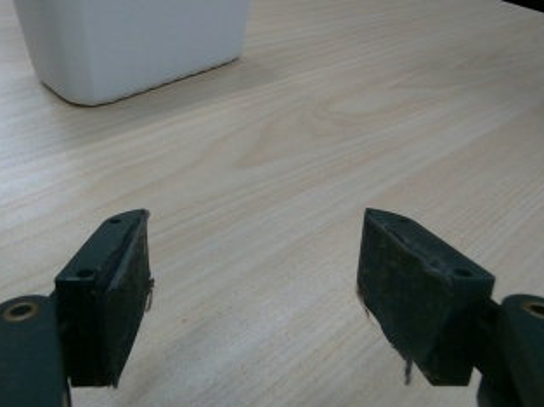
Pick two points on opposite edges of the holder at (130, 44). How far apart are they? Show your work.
True span ≈ 13.8 cm
Edge pixels: (30, 52), (239, 52)
Span in pixels = 239 − 30 = 209 px
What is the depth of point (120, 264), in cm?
7.9
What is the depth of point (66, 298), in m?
0.07
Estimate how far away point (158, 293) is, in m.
0.14
